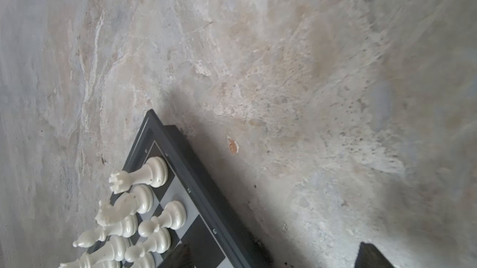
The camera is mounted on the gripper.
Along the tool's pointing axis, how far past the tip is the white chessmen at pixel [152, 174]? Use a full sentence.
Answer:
In the pointing direction, the distance still to close between the jaws and the white chessmen at pixel [152, 174] is 5.7 cm.
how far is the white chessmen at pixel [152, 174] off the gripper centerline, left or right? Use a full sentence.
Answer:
The side offset from the fingertips to the white chessmen at pixel [152, 174] works out to 7.3 cm to the left.
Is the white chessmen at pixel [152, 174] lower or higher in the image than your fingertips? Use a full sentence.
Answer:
The white chessmen at pixel [152, 174] is higher in the image.
